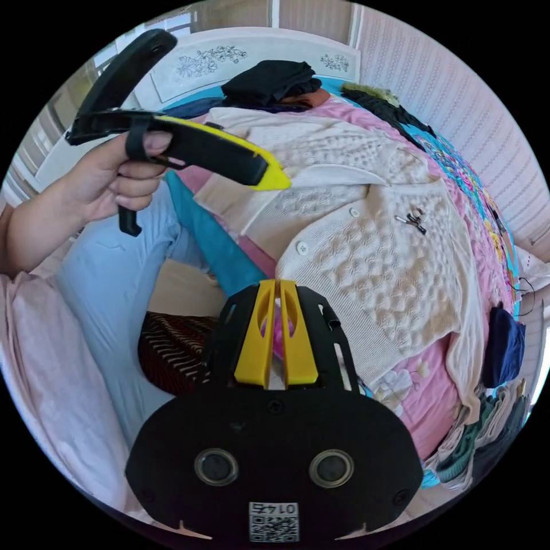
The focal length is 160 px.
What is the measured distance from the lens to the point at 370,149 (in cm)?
19.5

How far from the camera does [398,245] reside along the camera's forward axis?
0.153 meters

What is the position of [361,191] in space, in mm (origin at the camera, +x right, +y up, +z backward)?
(114, 117, -174)

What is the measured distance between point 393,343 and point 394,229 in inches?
5.18

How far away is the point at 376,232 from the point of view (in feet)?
0.508

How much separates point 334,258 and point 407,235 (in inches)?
4.73

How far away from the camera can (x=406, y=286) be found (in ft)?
0.459

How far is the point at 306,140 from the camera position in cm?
19.3

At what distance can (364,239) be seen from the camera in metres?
0.151

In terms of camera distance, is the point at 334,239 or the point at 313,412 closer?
the point at 313,412

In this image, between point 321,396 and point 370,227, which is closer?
point 321,396

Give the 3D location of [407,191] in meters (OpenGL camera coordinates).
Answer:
(0.215, 0.144, -0.182)

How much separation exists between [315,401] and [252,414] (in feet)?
0.071

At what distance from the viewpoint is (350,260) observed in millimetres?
146

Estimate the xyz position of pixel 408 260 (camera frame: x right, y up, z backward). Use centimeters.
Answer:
(15.7, 2.3, -14.9)

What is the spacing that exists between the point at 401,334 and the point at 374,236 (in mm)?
107

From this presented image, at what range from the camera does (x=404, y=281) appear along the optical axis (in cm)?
14.2

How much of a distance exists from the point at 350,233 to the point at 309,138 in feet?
0.593

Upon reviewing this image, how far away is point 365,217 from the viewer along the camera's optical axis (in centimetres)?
16.0

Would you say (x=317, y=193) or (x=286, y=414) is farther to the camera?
(x=317, y=193)
